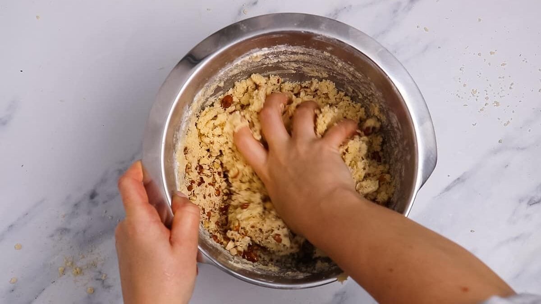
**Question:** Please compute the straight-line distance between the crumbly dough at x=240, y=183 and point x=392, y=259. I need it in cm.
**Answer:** Somewhere around 19 cm.

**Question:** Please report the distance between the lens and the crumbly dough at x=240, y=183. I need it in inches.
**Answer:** Close to 25 in.

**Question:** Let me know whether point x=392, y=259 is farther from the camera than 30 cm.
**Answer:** Yes

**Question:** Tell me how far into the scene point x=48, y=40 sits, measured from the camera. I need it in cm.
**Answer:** 66 cm.

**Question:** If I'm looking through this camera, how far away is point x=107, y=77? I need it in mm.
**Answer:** It's 656 mm away.

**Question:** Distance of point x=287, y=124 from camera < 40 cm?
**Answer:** No

